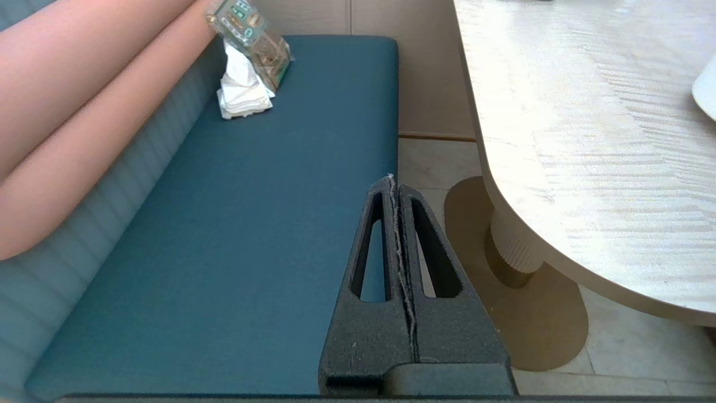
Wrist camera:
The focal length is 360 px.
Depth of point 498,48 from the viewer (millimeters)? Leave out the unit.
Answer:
567
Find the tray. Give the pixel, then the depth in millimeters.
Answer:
no tray visible
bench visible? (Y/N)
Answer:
Y
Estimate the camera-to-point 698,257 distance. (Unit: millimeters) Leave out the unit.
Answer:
301
